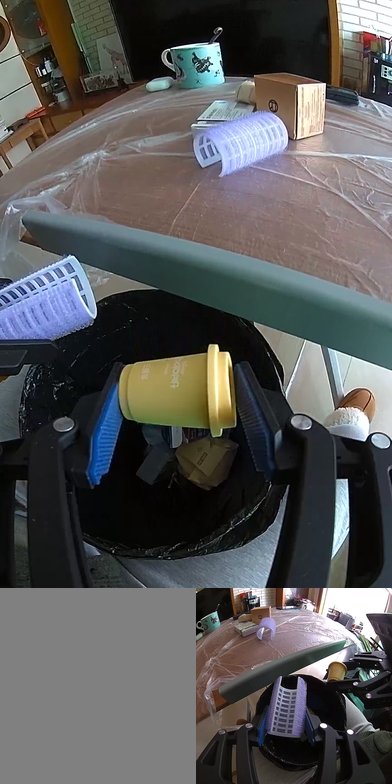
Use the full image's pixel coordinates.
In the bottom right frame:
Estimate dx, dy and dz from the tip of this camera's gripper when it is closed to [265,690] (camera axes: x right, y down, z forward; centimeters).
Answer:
(-5.8, -2.4, 9.2)

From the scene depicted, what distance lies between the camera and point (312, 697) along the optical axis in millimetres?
311

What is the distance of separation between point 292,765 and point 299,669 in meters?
0.196

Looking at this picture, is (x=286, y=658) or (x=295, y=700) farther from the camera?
(x=286, y=658)

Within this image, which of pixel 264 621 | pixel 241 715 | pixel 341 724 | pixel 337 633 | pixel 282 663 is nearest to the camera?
pixel 282 663

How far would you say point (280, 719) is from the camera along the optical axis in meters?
0.085

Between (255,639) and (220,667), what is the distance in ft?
0.328

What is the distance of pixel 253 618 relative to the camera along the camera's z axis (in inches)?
7.98

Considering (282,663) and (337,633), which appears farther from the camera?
(337,633)

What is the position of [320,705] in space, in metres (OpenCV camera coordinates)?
(0.094, 0.068, 0.311)

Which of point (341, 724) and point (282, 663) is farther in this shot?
point (341, 724)

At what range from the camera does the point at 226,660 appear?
13.7 centimetres

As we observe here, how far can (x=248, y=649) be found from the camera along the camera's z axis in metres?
0.159

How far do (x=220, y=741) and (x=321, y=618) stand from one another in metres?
0.502

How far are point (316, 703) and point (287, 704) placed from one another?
0.246 meters

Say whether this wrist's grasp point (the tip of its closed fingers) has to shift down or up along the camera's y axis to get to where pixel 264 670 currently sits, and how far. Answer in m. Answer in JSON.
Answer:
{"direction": "up", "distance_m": 0.055}

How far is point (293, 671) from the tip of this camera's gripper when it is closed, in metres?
0.063

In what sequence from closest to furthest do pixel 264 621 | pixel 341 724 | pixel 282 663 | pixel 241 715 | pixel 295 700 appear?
1. pixel 295 700
2. pixel 282 663
3. pixel 264 621
4. pixel 341 724
5. pixel 241 715

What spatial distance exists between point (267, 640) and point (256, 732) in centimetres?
18.3

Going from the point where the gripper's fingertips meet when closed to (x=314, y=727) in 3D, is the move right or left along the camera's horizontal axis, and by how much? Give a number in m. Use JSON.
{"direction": "right", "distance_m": 0.031}

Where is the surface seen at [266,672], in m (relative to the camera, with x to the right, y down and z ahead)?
(-0.035, -0.018, 0.115)

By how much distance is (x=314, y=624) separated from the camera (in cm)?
26.6

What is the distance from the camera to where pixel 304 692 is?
10.9 centimetres

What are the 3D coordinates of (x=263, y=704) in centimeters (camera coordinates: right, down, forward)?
(-7.4, 4.4, 21.2)

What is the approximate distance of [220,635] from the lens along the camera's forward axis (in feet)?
0.633

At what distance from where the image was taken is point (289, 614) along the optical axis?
306 millimetres

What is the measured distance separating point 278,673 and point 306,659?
0.053 meters
